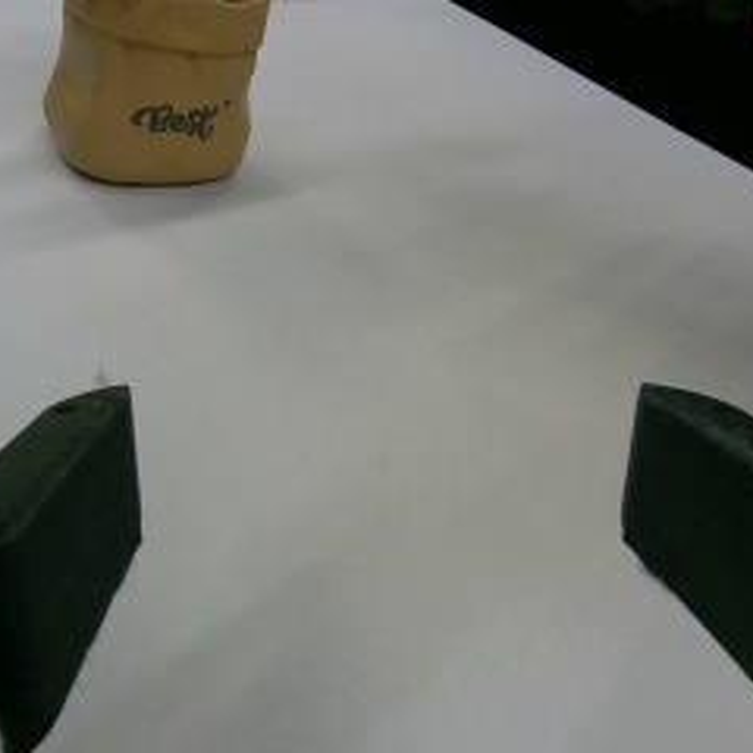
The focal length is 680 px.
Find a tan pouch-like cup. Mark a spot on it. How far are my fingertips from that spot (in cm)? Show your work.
Where the fingertips would meet: at (391, 415), depth ≈ 11.2 cm
Tan pouch-like cup: at (145, 108), depth ≈ 25.5 cm
Forward = object depth − fingertip depth = 25.5 − 11.2 = 14.3 cm
Right of the fingertips ≈ -7.9 cm
Down from the fingertips ≈ -10.7 cm
Distance = √(forward² + right² + down²) = √(14.3² + (-7.9)² + (-10.7)²) = 19.5 cm
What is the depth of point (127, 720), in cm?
14.1
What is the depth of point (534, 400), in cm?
25.1
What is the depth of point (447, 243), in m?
0.31
